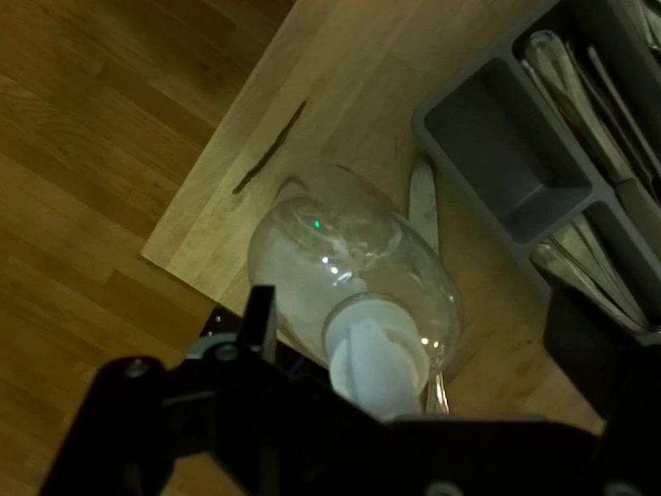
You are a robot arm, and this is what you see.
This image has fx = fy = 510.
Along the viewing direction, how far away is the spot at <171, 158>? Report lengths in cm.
124.7

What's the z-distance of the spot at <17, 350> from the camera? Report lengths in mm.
1381

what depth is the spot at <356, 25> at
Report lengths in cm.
33.7

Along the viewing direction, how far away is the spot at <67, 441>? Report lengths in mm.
86

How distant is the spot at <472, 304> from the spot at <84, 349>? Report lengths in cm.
129.8

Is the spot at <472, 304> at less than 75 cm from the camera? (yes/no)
Yes

